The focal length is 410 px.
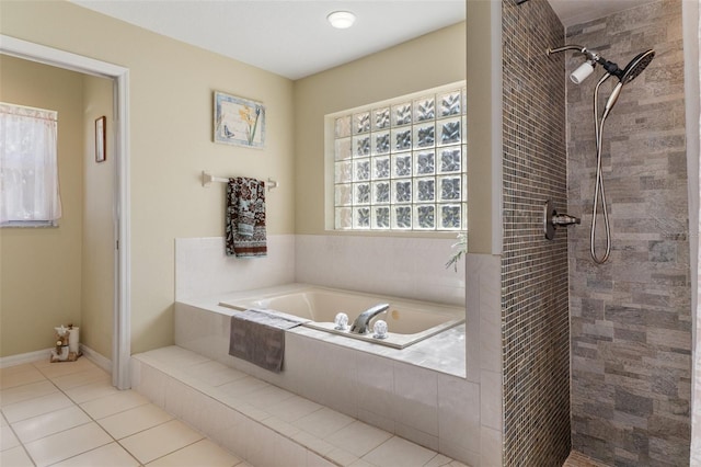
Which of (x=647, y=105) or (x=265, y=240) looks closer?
(x=647, y=105)

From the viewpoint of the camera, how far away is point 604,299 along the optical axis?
2.01 meters

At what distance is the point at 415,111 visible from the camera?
3.08 meters

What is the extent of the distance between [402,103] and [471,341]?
2173 mm

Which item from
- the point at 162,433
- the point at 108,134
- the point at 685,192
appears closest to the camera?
the point at 685,192

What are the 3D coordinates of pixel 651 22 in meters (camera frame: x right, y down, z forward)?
(1.38, -0.97, 1.86)

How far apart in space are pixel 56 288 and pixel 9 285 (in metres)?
0.31

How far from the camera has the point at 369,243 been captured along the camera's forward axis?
327cm

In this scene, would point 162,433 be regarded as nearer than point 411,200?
Yes

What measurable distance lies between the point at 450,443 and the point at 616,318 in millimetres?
1059

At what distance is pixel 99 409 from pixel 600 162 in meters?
3.11

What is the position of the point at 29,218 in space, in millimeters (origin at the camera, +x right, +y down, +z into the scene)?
(-2584, -119, 3264)

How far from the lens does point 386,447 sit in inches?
64.3

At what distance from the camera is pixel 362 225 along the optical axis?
347 centimetres

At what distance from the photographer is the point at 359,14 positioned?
8.67ft

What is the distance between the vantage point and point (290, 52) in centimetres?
322

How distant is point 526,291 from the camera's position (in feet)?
5.42

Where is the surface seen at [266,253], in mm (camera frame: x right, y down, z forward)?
(-726, 176, 3518)

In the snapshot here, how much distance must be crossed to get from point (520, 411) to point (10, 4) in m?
3.34

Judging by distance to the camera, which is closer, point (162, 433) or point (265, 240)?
point (162, 433)

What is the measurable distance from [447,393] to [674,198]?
1332mm

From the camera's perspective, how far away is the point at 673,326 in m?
1.81

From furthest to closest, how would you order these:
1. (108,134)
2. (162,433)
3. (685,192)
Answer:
(108,134)
(162,433)
(685,192)
